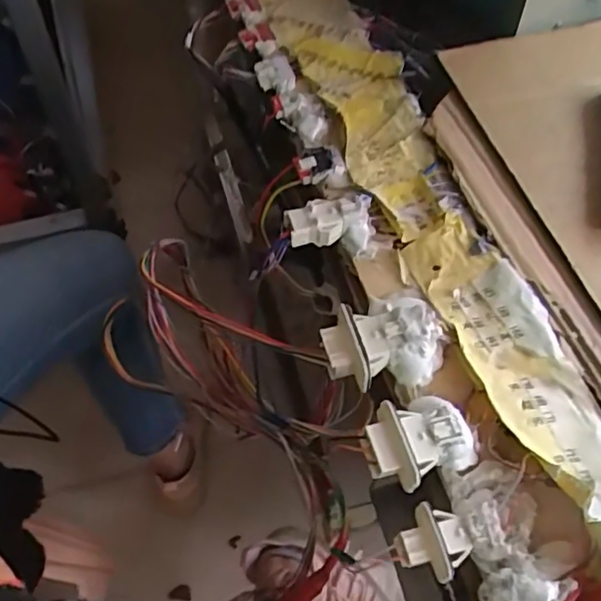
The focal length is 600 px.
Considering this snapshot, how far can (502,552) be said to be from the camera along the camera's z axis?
10.16 inches

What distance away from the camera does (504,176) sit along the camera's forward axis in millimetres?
388

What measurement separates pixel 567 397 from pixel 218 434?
0.803 metres

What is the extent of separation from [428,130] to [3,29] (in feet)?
5.551

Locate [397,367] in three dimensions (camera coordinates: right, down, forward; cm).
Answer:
(5.0, 3.4, 31.1)

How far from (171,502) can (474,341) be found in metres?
0.869

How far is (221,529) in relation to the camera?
3.370 ft

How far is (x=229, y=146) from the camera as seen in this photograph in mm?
1328

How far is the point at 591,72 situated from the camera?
44.8 cm

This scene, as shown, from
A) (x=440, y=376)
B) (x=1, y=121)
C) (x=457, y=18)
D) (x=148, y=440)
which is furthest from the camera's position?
(x=1, y=121)

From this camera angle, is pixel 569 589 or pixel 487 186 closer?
pixel 569 589

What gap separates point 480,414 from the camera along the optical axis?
298 mm

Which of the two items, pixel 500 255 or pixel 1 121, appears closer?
pixel 500 255

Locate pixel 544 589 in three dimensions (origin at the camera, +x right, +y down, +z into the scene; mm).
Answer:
(100, 119, 247)

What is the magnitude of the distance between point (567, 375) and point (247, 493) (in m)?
0.808

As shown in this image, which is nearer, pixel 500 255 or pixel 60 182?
pixel 500 255

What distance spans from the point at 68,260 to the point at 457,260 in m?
0.561

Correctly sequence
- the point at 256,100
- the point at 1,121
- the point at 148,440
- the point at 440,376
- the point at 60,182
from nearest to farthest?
1. the point at 440,376
2. the point at 256,100
3. the point at 148,440
4. the point at 60,182
5. the point at 1,121

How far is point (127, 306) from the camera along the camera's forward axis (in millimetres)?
746

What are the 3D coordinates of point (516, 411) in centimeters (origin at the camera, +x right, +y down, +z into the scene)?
(10.5, 5.4, 29.2)

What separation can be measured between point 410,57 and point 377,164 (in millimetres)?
121

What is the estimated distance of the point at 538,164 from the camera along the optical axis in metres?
0.384

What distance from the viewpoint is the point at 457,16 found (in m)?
0.551
